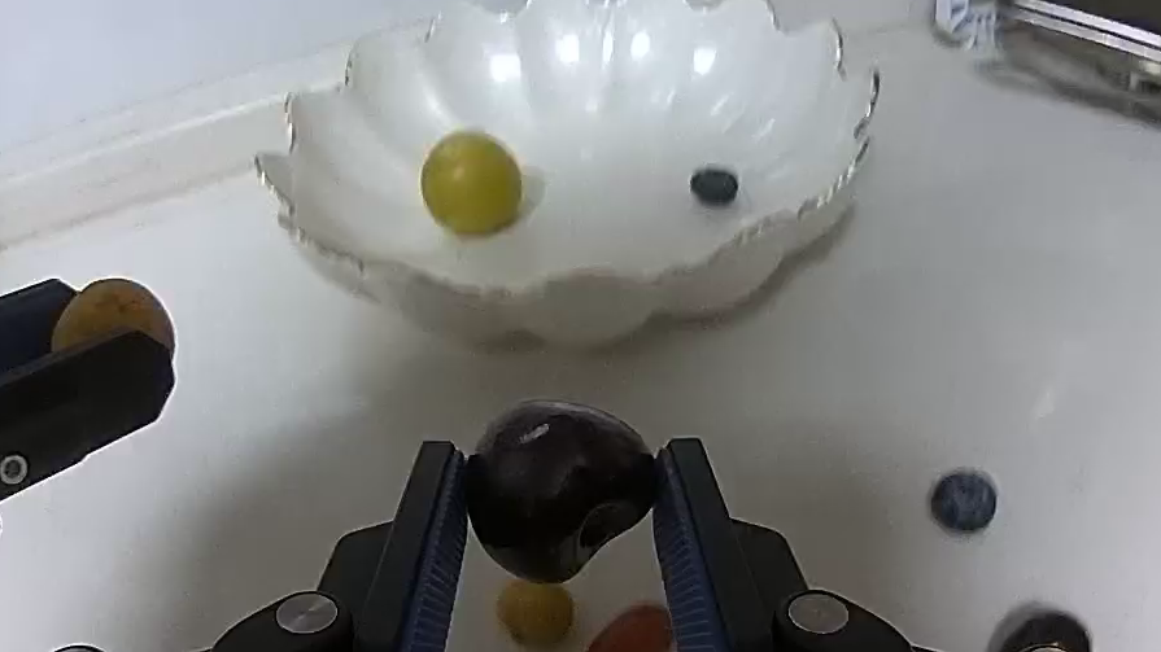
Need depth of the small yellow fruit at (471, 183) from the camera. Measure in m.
0.364 meters
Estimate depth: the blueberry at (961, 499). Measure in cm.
22.3 centimeters
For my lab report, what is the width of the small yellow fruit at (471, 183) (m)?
0.047 meters
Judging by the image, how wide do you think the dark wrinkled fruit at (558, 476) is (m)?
0.028 meters
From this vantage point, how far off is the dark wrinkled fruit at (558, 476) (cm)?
11.1 centimeters
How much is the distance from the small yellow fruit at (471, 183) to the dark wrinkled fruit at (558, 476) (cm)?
26.3 centimeters
